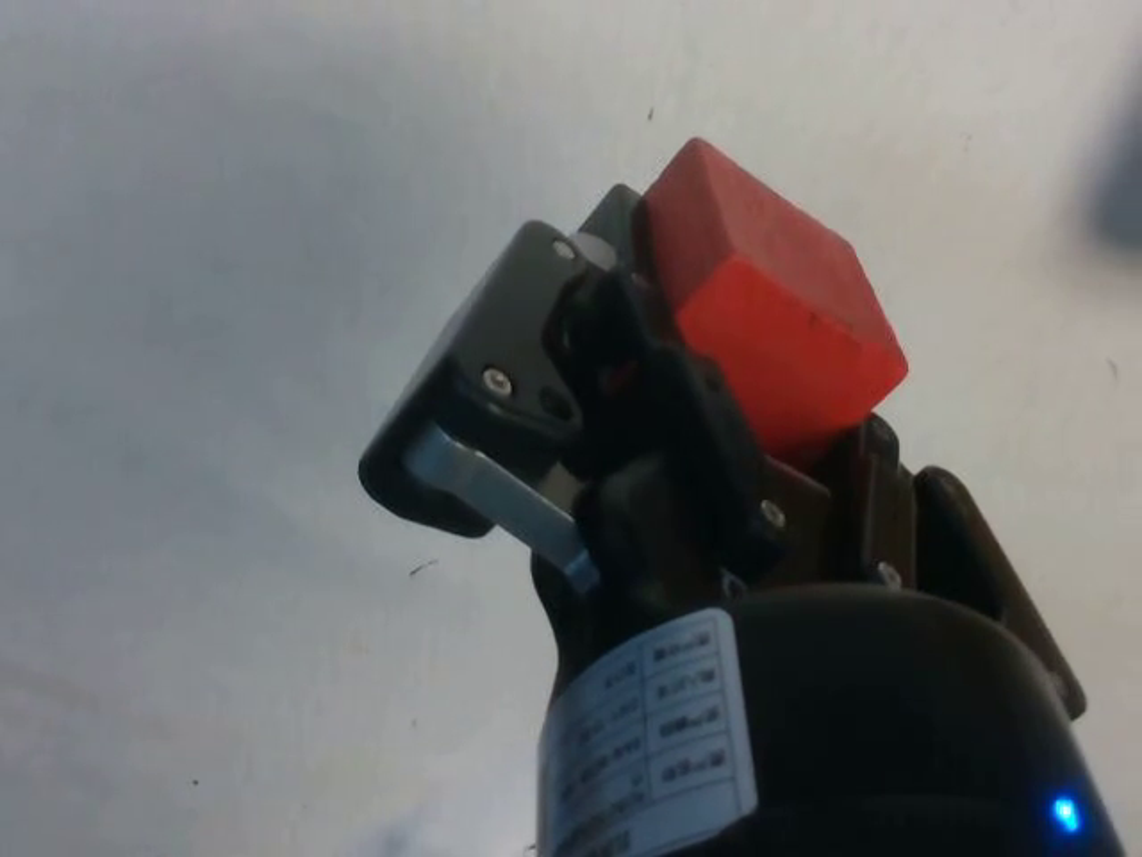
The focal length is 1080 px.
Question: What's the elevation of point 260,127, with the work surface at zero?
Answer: 0.0cm

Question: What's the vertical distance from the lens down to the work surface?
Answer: 37.8cm

